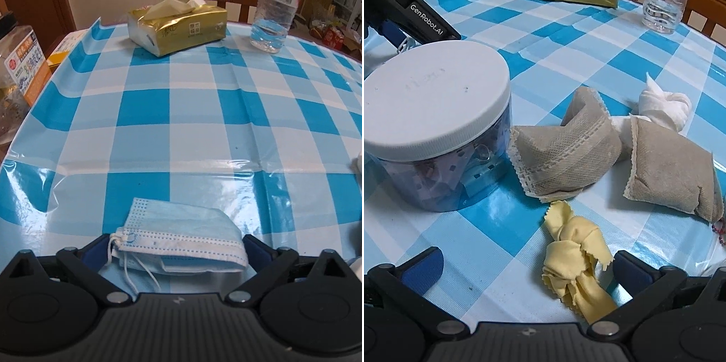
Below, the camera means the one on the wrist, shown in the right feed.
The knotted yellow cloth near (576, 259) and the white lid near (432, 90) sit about 0.115m from each other.
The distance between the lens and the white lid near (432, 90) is 0.121m.
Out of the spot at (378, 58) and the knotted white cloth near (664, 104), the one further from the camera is the spot at (378, 58).
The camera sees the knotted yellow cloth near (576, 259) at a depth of 0.131m.
